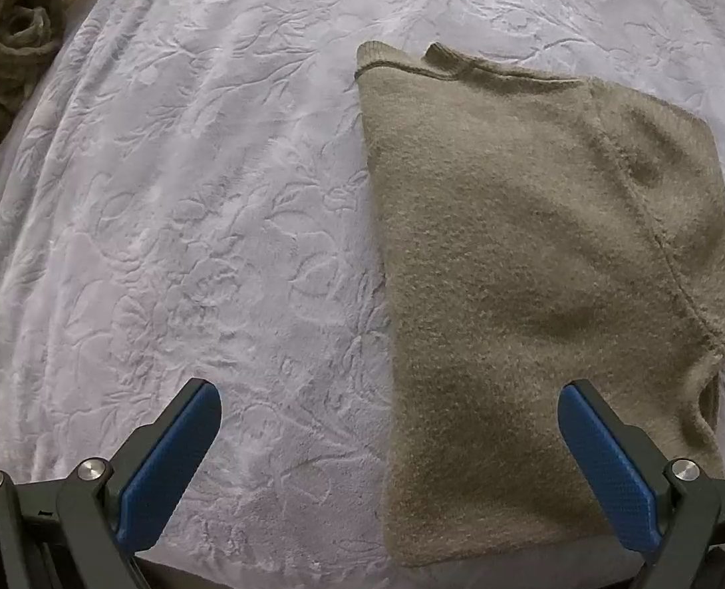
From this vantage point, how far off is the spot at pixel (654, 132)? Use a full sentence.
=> In camera coordinates, the spot at pixel (654, 132) has a depth of 7.3 in.
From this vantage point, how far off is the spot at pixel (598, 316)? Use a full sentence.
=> In camera coordinates, the spot at pixel (598, 316) has a depth of 6.9 in.
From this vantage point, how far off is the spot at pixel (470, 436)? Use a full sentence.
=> In camera coordinates, the spot at pixel (470, 436) has a depth of 6.4 in.
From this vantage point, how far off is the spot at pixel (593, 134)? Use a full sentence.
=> In camera coordinates, the spot at pixel (593, 134) has a depth of 7.6 in.
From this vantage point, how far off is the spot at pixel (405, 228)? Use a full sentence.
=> In camera coordinates, the spot at pixel (405, 228) has a depth of 7.2 in.
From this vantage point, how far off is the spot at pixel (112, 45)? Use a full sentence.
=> In camera coordinates, the spot at pixel (112, 45) has a depth of 11.4 in.
